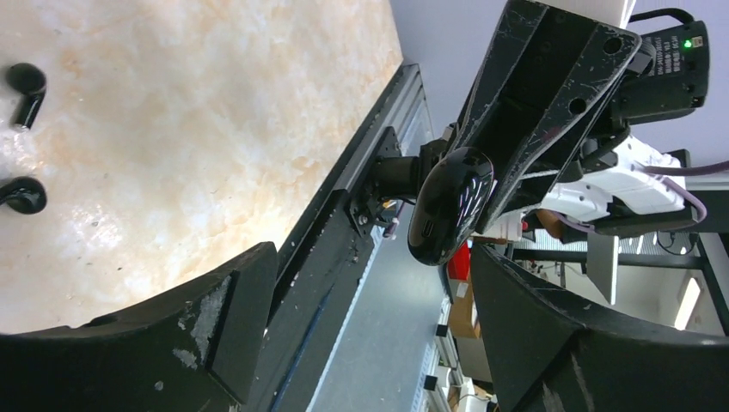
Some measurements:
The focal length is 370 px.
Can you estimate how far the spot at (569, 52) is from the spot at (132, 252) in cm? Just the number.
28.0

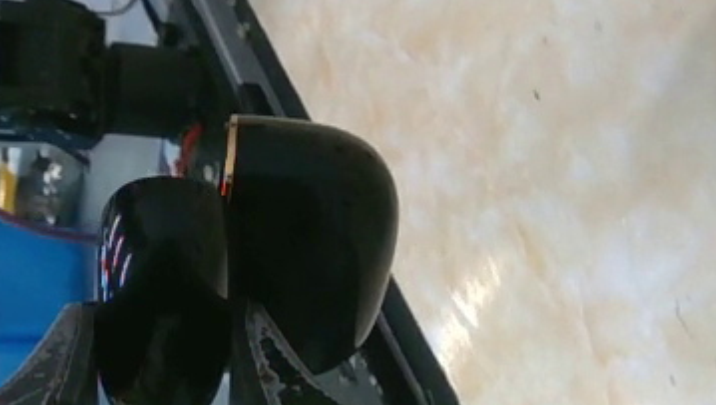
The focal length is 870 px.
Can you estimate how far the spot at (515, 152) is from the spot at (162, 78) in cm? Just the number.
31.1

